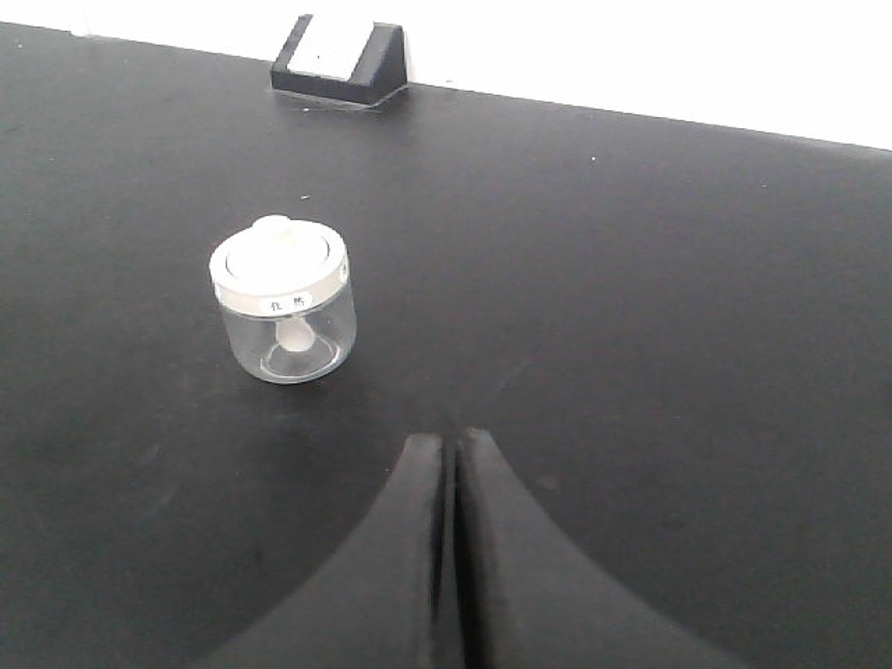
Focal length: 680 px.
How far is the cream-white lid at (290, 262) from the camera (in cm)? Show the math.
Real size ≈ 7.7 cm
Edges: (212, 278), (345, 252)
Size in the image = sqrt((345 - 212)^2 + (278 - 252)^2) = 136 px
Distance = focal length * real size / size in the image = 680 * 7.7 / 136 = 38.5 cm
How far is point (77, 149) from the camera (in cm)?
73.6
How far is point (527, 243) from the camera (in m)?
0.569
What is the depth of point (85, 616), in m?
0.325
